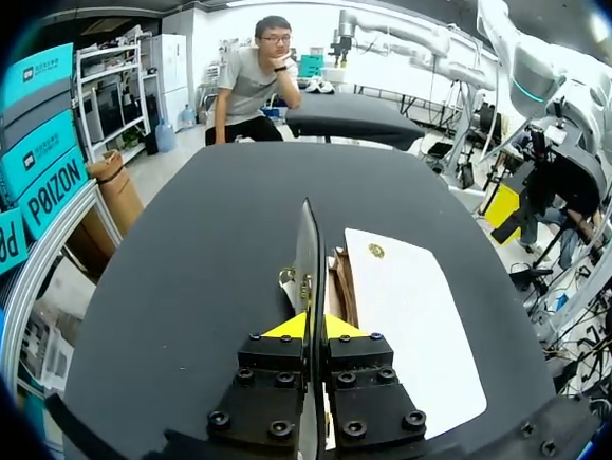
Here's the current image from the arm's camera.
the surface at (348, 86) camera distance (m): 4.02
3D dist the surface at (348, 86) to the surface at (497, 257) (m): 4.88
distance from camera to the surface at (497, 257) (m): 0.31
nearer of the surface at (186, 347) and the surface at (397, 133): surface at (186, 347)
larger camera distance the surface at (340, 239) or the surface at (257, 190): surface at (257, 190)
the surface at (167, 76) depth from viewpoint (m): 2.69
